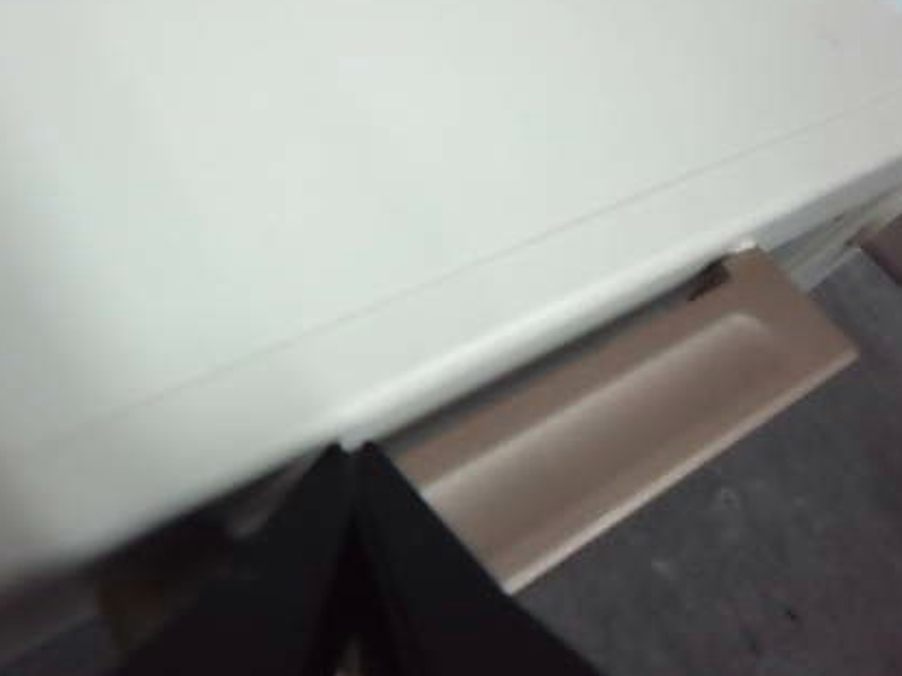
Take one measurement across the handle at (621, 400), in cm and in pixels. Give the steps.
Real span: about 2.3 cm
Edge pixels: (587, 349), (676, 480)
Span in pixels = sqrt((676 - 587)^2 + (480 - 349)^2) = 158 px
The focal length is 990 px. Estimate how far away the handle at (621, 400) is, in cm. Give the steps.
Distance = focal length * real span / span in pixels = 990 * 2.3 / 158 = 14.4 cm
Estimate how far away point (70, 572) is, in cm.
10.7
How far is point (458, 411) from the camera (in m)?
0.147
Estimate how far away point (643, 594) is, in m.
0.365
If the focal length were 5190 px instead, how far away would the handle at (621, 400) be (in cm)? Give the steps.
Distance = focal length * real span / span in pixels = 5190 * 2.3 / 158 = 75.6 cm
